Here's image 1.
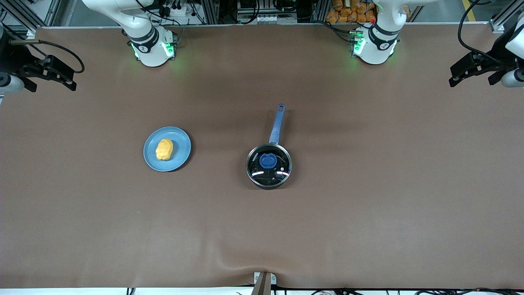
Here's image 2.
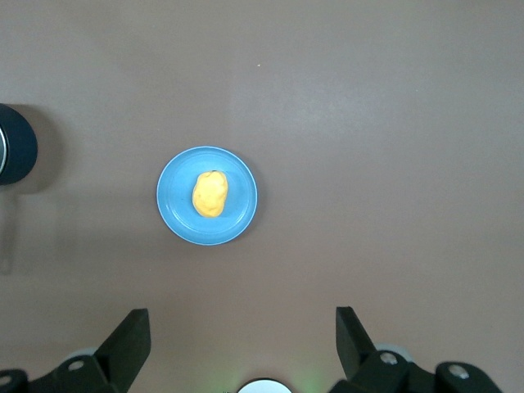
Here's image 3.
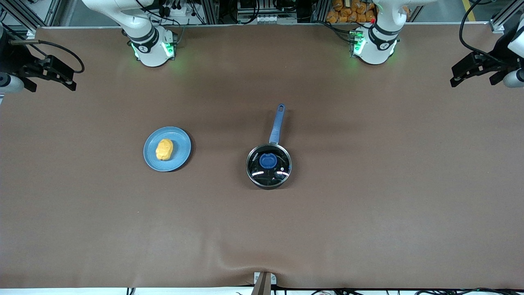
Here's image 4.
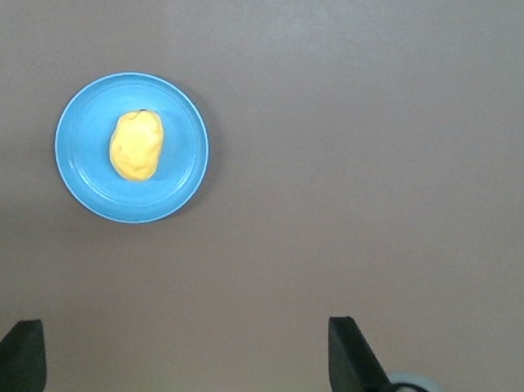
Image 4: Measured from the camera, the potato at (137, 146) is 23 inches away.
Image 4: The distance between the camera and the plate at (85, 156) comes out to 25 inches.
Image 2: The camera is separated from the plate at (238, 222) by 25 inches.
